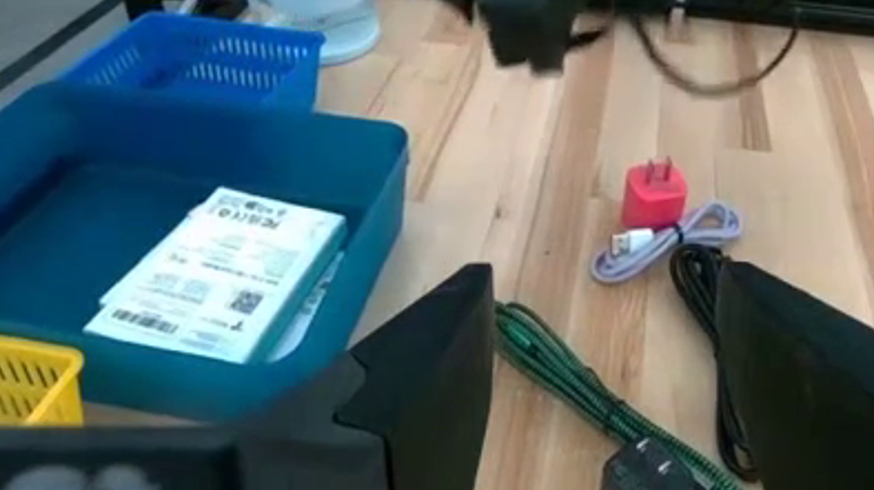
(1) Figure out whether the red plug lies left or right of the hand.
Solution: Right
(2) Up or down in the image to point at the small black power adapter?
Solution: Down
(3) Please say if the small black power adapter is on the left or right of the tool.
Solution: Right
